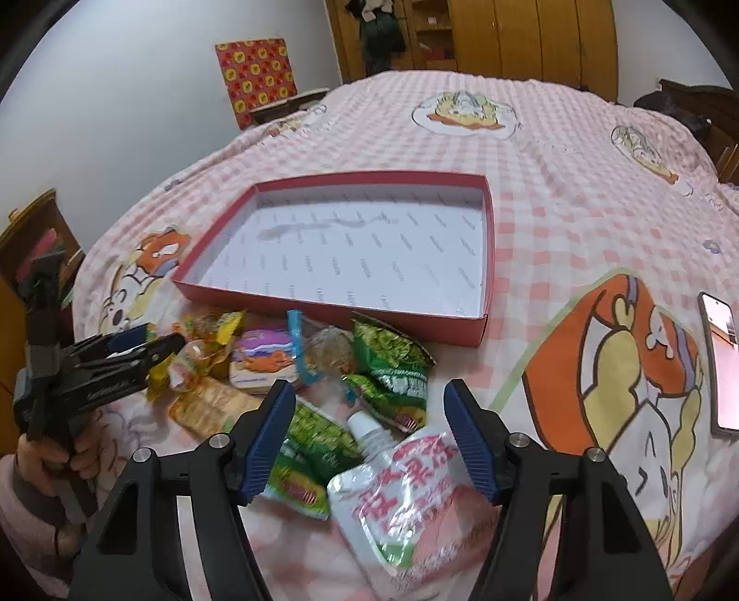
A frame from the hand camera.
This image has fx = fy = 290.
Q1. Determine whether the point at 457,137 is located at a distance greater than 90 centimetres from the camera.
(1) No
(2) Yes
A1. (1)

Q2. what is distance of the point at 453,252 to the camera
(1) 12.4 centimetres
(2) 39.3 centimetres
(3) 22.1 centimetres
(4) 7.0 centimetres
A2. (3)

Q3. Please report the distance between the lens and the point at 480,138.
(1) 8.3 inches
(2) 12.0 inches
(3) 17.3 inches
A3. (3)

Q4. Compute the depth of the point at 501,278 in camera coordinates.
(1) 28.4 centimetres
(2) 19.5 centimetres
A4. (2)

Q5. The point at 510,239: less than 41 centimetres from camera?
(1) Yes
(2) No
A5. (1)

